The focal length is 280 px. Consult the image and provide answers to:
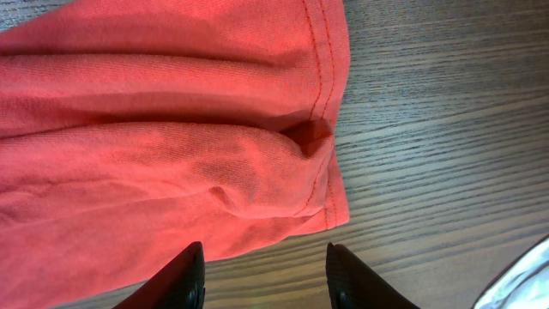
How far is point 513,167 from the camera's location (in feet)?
0.646

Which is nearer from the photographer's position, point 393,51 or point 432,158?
point 393,51

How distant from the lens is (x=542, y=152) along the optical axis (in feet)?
0.634

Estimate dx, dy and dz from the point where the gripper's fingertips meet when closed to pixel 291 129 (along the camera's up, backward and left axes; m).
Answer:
(0.047, -0.044, -0.010)

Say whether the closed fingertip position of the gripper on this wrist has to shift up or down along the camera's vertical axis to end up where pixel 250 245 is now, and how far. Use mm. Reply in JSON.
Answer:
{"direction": "down", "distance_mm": 25}

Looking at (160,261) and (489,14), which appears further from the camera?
(160,261)

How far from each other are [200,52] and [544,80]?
0.196 meters

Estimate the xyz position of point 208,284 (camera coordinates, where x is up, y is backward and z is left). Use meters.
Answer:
(-0.099, -0.210, 0.048)

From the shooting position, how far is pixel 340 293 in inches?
3.16

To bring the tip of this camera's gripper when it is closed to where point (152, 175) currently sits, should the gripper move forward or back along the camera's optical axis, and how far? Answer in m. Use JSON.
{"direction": "forward", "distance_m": 0.033}

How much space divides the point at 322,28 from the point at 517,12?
4.23 inches

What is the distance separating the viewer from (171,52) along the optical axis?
117 mm

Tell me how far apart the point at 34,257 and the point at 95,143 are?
10.9 centimetres

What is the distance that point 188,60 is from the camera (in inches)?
4.53

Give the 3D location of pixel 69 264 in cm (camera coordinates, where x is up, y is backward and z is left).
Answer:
(-7.2, -17.8, 13.0)

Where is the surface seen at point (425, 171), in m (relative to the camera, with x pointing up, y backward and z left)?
(-0.012, -0.185, -0.102)

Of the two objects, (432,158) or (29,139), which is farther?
(432,158)

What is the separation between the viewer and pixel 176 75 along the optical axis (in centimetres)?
11.4

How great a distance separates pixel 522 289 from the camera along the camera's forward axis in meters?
0.277

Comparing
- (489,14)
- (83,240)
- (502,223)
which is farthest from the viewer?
(502,223)

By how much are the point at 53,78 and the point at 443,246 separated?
0.284 m

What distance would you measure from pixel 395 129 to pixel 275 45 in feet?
0.299

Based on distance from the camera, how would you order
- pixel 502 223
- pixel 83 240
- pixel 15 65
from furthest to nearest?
pixel 502 223, pixel 83 240, pixel 15 65

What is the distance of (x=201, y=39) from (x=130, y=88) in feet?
0.117

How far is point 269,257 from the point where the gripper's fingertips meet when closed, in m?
0.118

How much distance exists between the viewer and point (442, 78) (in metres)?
0.152

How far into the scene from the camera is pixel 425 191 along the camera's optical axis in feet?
0.641
